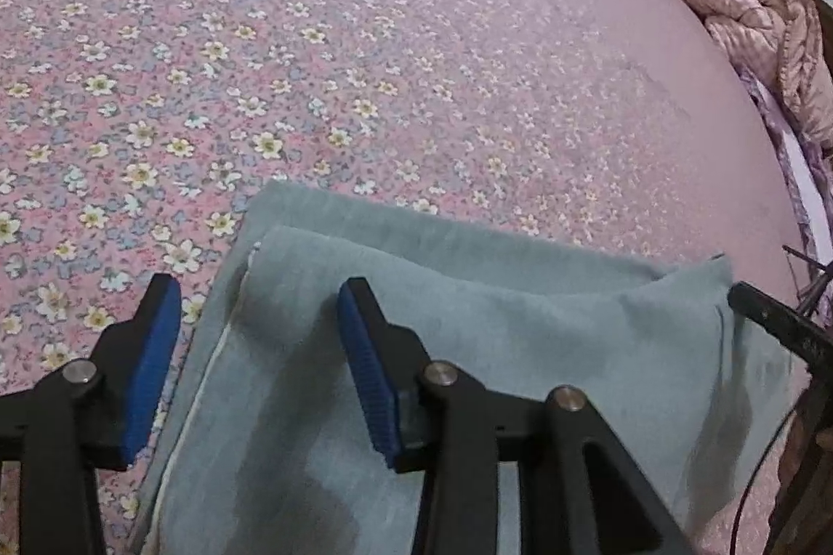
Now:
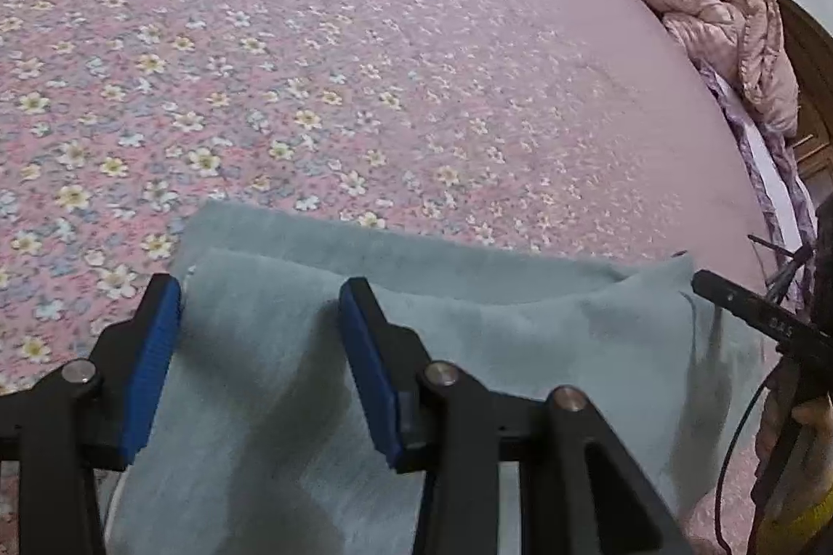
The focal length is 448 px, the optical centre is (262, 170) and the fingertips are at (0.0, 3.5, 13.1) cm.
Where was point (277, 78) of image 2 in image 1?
[336, 68]
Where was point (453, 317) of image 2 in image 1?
[501, 304]
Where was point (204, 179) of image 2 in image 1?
[267, 161]
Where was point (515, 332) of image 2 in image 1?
[557, 322]
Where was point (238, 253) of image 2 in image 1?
[302, 231]
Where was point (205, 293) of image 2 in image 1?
[269, 269]
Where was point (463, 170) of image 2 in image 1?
[511, 163]
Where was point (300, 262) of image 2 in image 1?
[357, 242]
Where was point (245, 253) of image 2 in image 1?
[307, 231]
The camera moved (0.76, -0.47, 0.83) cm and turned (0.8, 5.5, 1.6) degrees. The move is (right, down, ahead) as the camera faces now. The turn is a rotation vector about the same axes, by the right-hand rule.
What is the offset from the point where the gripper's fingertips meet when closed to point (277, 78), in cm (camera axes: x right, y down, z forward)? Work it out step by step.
Same point in image 1: (336, 68)
Lens distortion: too large to triangulate
Depth ≈ 22.2 cm
Right of the camera = (x - centre x) × depth / focal length = (277 - 262) × 22.2 / 448 = 0.7 cm
Down from the camera = (y - centre y) × depth / focal length = (78 - 170) × 22.2 / 448 = -4.6 cm
From the fingertips = (right, down, depth) - fingertips = (0.7, -4.6, 22.2) - (0.0, 3.5, 13.1) = (0.7, -8.1, 9.1) cm
Is that point where the fingertips would close? no
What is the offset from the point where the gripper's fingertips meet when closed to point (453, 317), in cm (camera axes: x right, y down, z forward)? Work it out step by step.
Same point in image 1: (501, 304)
Lens distortion: large, but it has little effect on this depth
Corrected for the turn = (501, 304) rotated by (-0.8, -5.5, -1.6) degrees = (453, 299)
Parallax in y = 299 - 317 = -18 px
Pixels from centre = 299 - 170 = 129 px
Depth = (focal length × move down - pixels from centre × move ahead) / parallax = (448 × (-0.47) - 129 × 0.83) / (-18) = (-210.56 - 107.07) / (-18) = -317.63 / (-18) = 17.6 cm
Right of the camera ≈ 8.5 cm
Down from the camera ≈ 6.5 cm
From the fingertips = (right, down, depth) - fingertips = (8.5, 6.5, 17.6) - (0.0, 3.5, 13.1) = (8.5, 3.0, 4.5) cm
Is that point where the fingertips would close? no
